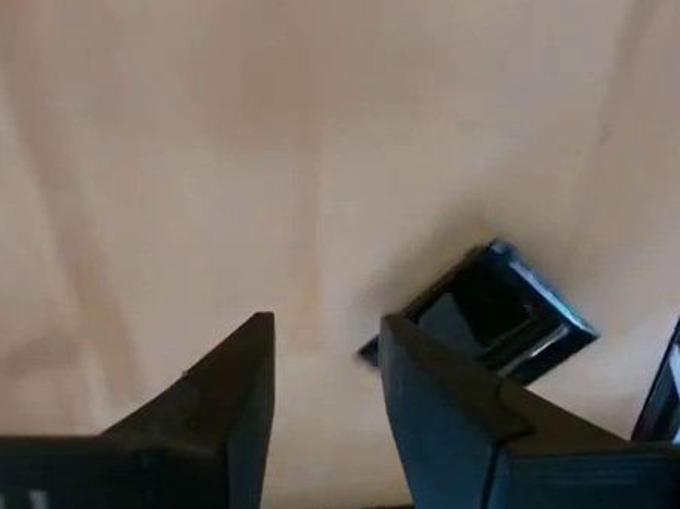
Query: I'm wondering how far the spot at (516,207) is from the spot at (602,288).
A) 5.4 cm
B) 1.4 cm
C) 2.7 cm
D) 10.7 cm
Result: A
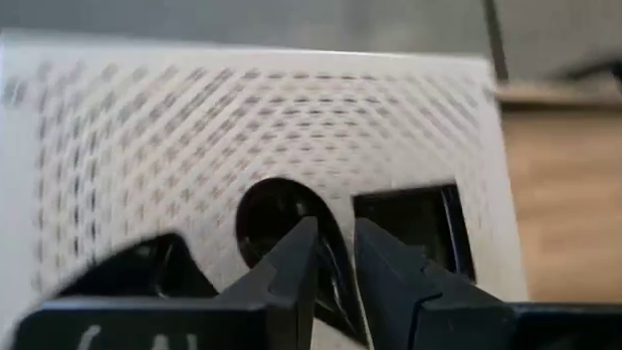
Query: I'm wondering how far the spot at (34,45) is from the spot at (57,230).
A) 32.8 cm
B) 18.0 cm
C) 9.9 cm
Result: C
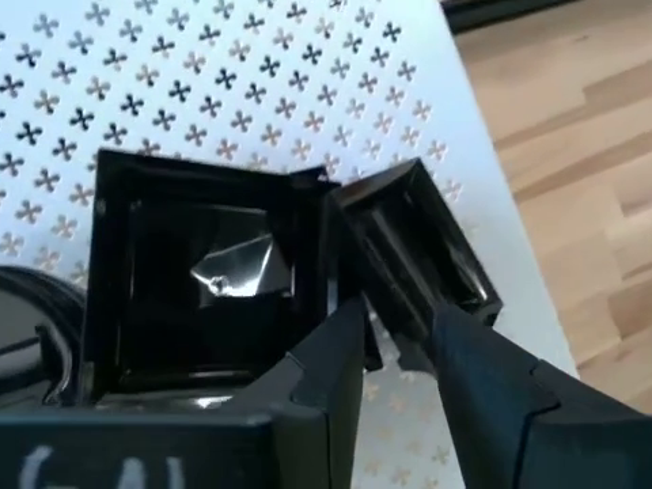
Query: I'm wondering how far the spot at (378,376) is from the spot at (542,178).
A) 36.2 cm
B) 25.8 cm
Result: B
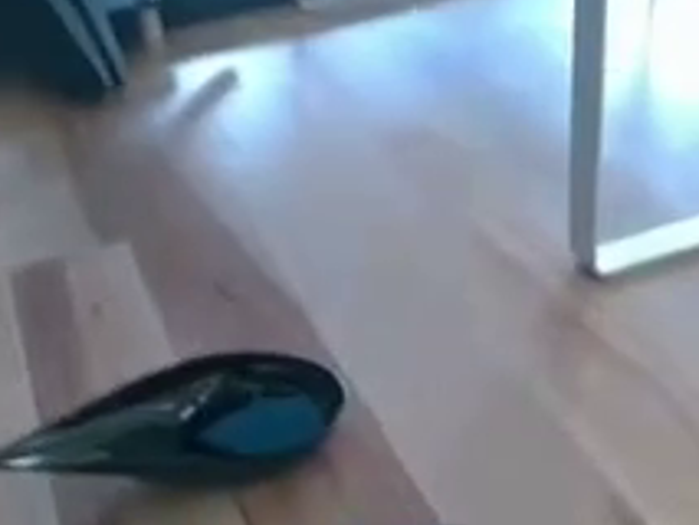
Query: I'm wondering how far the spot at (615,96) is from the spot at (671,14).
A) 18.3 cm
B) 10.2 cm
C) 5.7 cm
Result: B
